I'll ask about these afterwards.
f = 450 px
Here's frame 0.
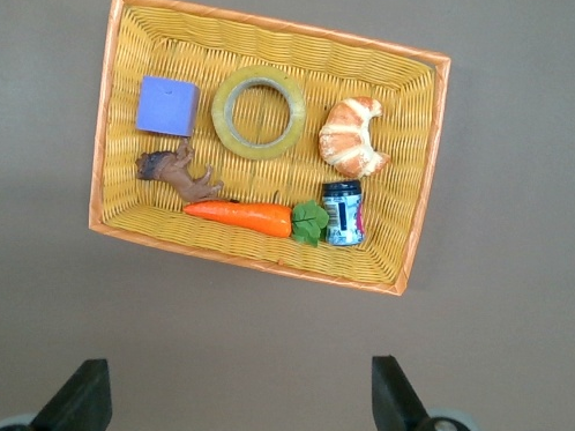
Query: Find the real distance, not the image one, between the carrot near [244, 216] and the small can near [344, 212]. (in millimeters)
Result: 126
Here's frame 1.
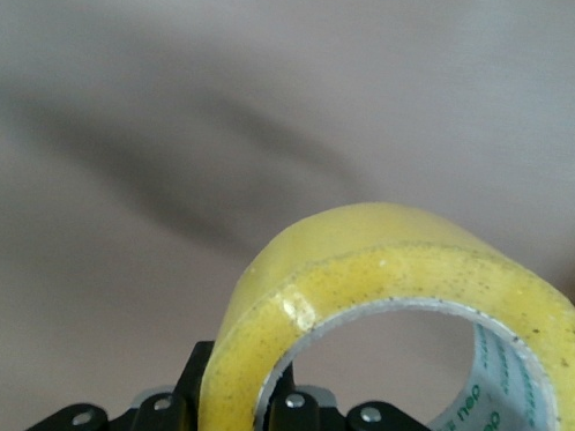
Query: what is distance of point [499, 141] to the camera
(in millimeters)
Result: 312
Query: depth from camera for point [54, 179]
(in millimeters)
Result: 359
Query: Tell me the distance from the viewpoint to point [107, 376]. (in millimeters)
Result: 406
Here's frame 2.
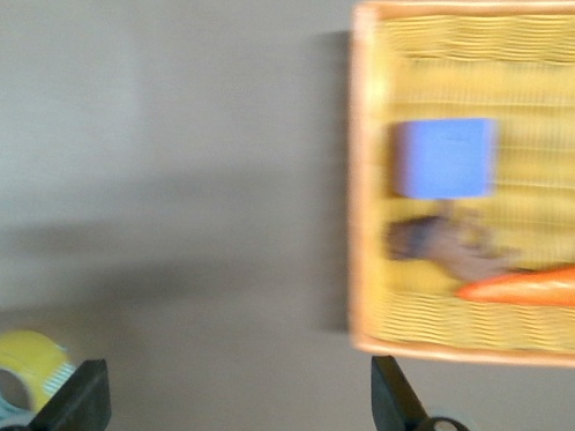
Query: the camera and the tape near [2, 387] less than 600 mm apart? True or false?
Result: True.
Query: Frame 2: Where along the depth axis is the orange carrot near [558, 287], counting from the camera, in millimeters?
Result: 403
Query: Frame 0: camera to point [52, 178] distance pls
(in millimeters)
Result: 583
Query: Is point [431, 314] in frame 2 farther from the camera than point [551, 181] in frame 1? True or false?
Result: True.
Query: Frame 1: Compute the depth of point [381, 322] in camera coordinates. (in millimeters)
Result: 358
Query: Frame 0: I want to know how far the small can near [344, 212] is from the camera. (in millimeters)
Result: 545
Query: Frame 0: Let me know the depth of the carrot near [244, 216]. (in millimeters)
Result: 566
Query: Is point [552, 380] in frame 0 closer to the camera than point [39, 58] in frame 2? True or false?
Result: False.
